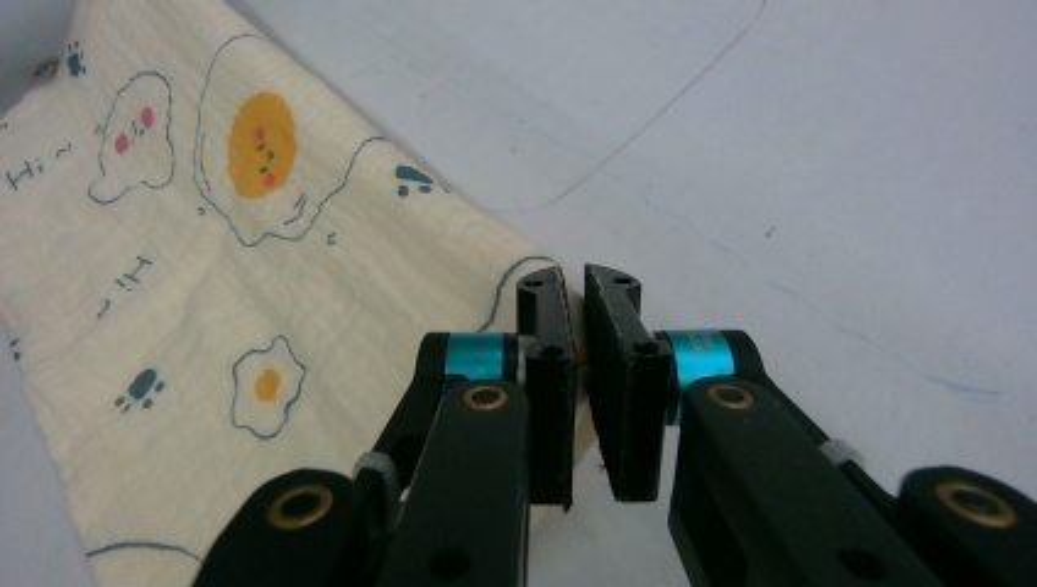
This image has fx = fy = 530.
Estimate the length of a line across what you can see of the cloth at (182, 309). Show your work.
Actual size ~ 14.6 cm
Edges: (59, 469), (343, 104)
Size in the image = sqrt((343 - 59)**2 + (469 - 104)**2) = 462 px
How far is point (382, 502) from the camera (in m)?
0.062
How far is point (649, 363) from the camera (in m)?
0.076
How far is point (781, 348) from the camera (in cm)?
13.3
